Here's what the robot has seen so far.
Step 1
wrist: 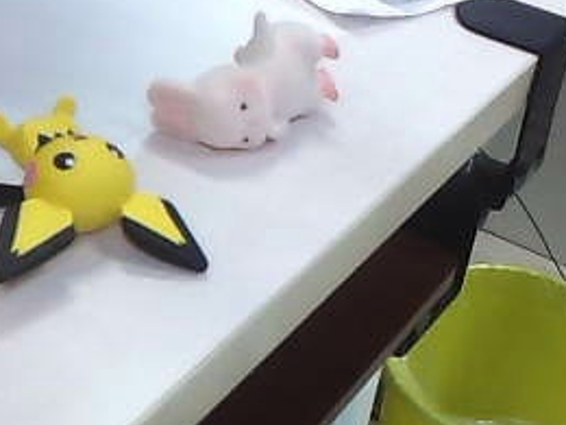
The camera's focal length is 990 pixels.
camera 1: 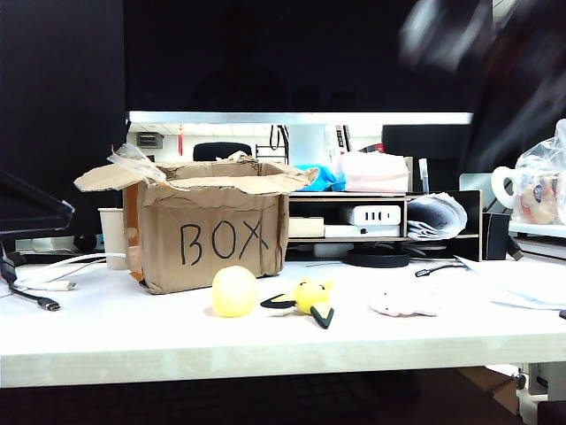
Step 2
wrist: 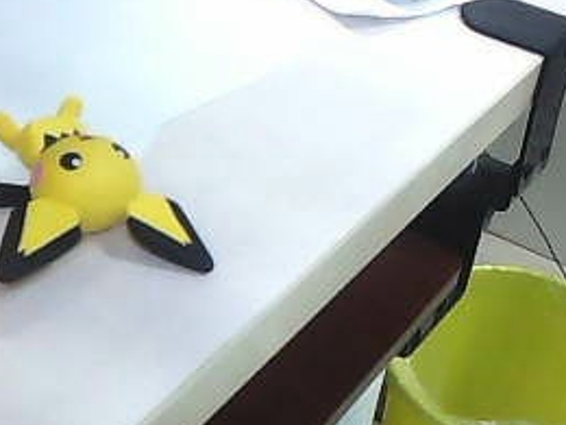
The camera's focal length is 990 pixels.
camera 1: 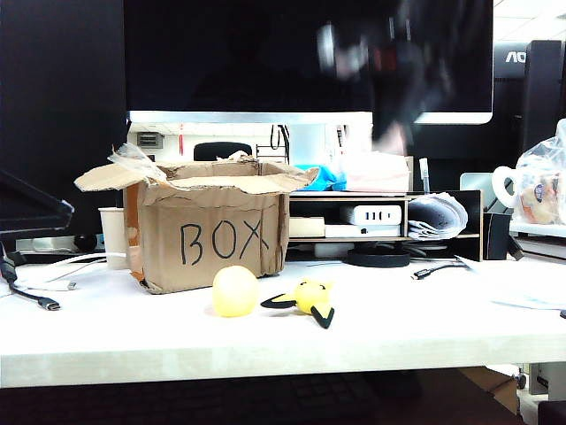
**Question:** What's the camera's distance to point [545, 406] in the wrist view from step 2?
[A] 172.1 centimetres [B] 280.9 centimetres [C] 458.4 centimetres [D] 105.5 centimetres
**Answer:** D

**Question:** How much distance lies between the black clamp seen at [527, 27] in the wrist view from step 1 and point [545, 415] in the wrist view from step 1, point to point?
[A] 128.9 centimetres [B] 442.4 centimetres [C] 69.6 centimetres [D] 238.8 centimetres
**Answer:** C

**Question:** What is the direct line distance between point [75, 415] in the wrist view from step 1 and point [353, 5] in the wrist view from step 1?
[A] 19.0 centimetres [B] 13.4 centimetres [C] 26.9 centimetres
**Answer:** C

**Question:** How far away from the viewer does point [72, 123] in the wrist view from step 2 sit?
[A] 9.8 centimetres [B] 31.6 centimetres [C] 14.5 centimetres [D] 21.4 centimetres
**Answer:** B

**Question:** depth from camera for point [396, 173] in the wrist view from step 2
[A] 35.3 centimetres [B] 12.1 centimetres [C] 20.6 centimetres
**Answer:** A

